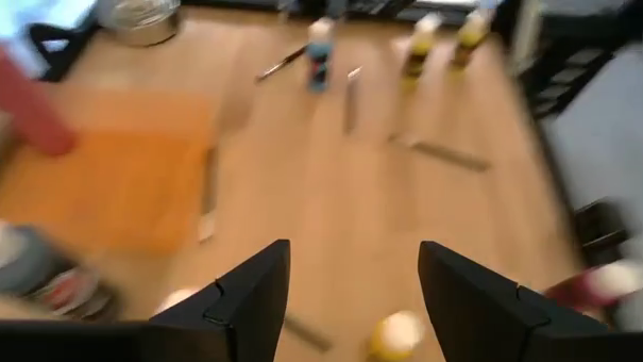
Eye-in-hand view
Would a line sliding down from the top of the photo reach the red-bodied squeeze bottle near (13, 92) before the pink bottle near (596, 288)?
yes
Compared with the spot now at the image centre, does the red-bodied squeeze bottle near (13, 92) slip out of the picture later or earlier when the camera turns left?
later
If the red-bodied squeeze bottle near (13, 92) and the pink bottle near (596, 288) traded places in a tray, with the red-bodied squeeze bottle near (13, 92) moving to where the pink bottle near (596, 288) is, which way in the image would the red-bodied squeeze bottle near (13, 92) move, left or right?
right
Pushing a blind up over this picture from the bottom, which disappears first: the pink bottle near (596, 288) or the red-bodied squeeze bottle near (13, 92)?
the pink bottle
